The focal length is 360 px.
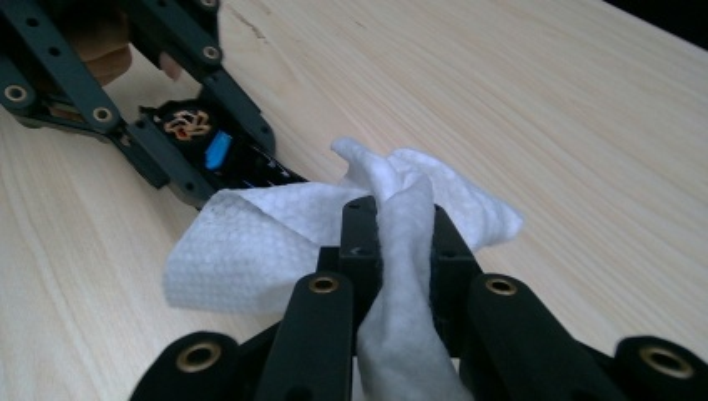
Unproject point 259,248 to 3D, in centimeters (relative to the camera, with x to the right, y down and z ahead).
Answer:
(-2.5, 1.3, 9.8)

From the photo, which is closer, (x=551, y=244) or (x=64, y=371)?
(x=64, y=371)

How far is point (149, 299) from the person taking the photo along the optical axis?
16.4 centimetres

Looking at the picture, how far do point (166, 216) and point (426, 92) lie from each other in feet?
0.633

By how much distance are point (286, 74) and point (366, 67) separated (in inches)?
2.43

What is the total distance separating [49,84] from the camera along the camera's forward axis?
0.121 metres

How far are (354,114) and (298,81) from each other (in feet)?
0.170

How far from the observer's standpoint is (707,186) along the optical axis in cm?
23.8

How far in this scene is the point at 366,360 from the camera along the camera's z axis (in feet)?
0.229

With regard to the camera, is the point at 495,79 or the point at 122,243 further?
the point at 495,79

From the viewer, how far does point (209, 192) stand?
13.4cm

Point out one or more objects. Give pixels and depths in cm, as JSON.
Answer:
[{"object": "crumpled white wipe", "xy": [276, 243], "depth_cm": 10.0}]

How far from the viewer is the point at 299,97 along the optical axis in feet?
0.826

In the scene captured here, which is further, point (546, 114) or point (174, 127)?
point (546, 114)

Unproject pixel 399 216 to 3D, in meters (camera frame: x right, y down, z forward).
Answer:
(0.012, 0.004, 0.090)

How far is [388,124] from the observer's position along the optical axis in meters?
0.244

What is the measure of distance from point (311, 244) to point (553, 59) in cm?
30.8

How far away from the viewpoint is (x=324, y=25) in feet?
1.012
